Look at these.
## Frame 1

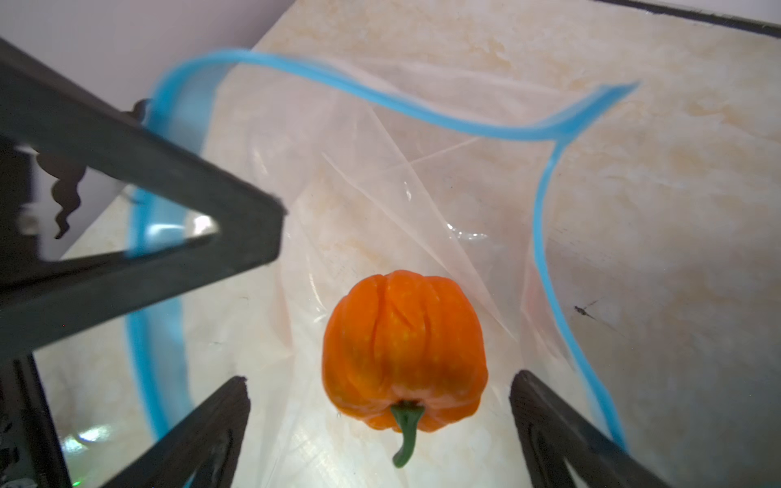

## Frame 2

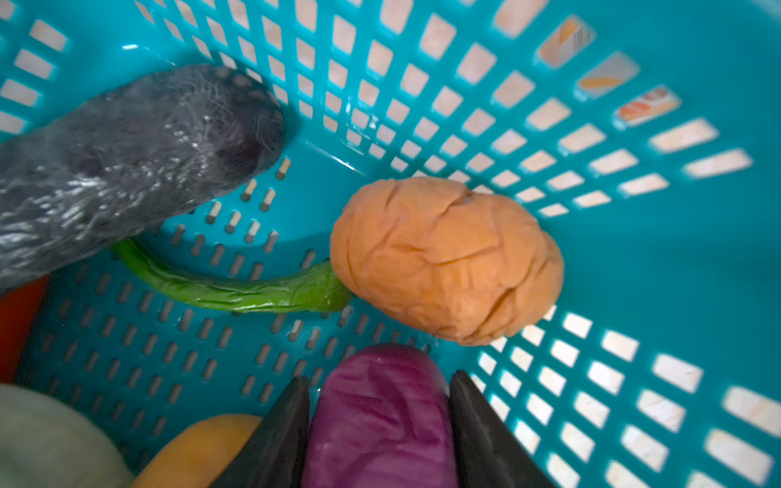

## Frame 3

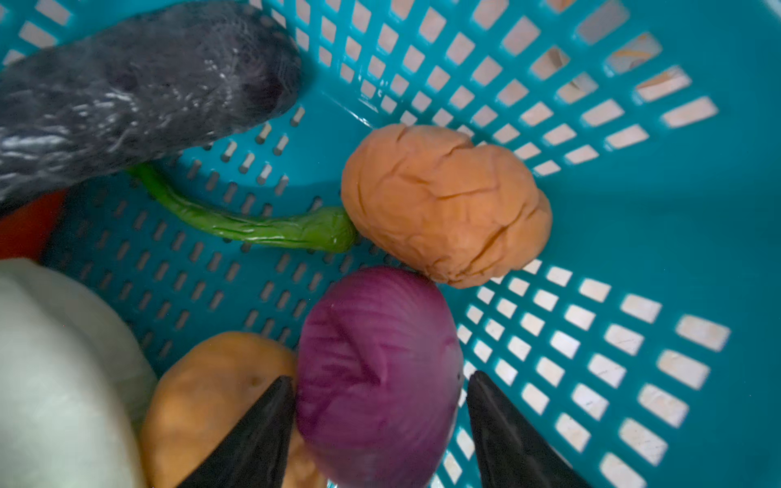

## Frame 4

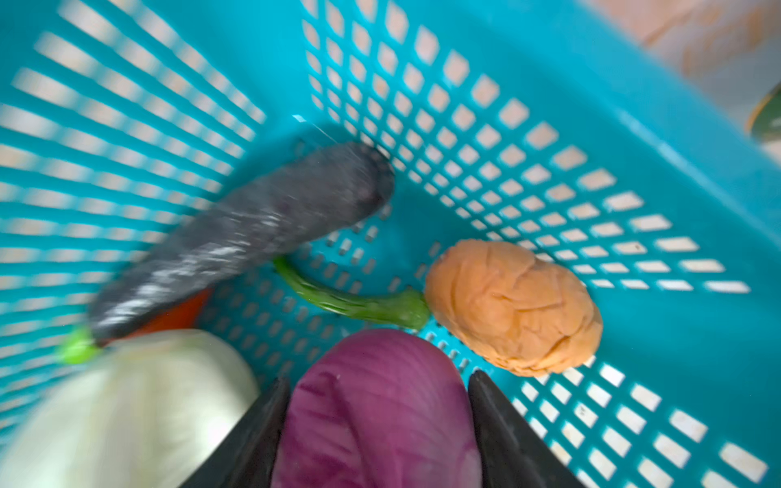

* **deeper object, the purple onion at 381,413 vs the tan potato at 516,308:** the tan potato
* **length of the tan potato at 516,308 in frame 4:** 7.6 centimetres
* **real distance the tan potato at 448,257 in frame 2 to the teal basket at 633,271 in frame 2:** 6.2 centimetres
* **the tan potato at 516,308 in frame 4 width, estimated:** 4.8 centimetres
